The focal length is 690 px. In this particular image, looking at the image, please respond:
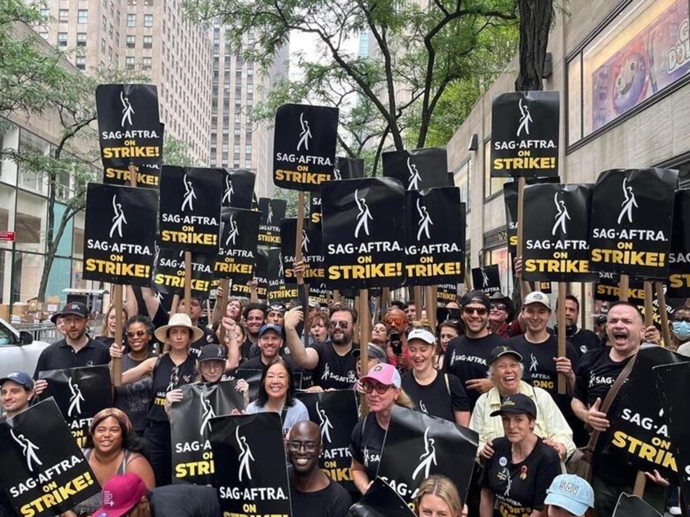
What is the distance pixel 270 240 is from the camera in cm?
1329

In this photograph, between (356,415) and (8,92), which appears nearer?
(356,415)

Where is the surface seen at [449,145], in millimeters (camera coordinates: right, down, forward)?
(5315, -5766, 34961)

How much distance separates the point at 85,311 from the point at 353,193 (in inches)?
113

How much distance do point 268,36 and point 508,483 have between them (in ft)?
50.9

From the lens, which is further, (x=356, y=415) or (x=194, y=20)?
(x=194, y=20)

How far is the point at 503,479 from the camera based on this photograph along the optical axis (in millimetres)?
4212

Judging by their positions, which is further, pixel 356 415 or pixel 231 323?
pixel 231 323

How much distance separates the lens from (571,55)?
16.3 metres

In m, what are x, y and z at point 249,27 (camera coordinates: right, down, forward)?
(-2.39, -5.81, 17.22)

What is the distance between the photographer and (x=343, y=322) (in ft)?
19.9

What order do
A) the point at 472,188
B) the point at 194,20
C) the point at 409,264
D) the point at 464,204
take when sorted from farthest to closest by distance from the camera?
the point at 472,188 → the point at 194,20 → the point at 464,204 → the point at 409,264

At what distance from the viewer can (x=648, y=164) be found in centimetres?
1216

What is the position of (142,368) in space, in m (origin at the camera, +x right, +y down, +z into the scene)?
(-1.76, 0.96, 5.90)

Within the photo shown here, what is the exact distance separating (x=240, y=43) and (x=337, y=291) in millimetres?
9976

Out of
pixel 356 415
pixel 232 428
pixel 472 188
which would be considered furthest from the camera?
pixel 472 188

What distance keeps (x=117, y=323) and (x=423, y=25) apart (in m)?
14.5

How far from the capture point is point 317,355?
6.11 m

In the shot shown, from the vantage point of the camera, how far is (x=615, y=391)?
420 centimetres

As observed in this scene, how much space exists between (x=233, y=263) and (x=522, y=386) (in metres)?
5.28

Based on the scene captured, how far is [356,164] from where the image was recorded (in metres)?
12.1

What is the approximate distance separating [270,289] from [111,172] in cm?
411

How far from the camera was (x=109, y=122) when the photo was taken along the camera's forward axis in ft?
26.3
